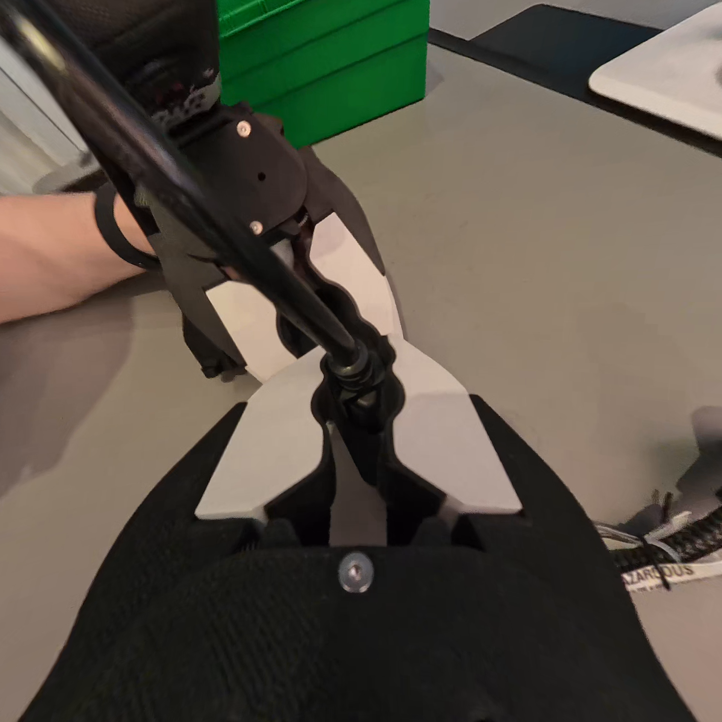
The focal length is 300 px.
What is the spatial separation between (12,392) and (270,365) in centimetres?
27.4

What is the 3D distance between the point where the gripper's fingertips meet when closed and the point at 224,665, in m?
0.116

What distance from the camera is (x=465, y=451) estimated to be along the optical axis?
77 millimetres

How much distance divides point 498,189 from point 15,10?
26.1cm

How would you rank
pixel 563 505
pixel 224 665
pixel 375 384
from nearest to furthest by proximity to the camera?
pixel 224 665
pixel 563 505
pixel 375 384

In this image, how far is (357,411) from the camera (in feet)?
0.404

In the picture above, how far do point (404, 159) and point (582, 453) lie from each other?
0.278m

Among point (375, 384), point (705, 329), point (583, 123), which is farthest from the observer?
point (583, 123)

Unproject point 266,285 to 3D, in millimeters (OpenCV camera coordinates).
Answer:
(-21, -17, 69)

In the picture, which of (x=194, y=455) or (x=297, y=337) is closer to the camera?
(x=194, y=455)

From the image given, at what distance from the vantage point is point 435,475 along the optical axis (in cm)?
7.1

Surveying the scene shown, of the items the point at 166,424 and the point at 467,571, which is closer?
the point at 467,571

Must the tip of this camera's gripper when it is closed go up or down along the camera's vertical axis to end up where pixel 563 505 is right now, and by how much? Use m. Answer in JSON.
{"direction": "down", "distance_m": 0.037}

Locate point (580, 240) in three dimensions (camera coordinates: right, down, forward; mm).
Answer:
(143, -79, 198)

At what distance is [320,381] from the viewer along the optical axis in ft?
0.337

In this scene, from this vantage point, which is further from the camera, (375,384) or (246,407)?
(375,384)

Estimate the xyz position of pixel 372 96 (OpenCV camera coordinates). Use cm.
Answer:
(1.2, -26.7, 30.5)

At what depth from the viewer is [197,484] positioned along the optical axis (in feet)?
0.226

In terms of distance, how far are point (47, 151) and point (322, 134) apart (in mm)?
2629

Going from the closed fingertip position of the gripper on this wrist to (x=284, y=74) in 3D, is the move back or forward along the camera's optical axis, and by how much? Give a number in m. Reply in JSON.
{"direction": "forward", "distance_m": 0.127}

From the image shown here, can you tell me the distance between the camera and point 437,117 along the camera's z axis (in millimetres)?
300

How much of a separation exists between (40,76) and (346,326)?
0.142 metres

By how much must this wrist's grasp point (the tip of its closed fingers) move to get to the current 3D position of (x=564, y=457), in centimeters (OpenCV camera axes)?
(9.9, 5.3, 0.0)

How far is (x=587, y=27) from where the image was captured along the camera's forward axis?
0.309 m

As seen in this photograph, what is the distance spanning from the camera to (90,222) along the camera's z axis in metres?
0.226

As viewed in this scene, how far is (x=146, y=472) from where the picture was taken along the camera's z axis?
0.636 ft

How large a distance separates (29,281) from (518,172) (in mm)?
416
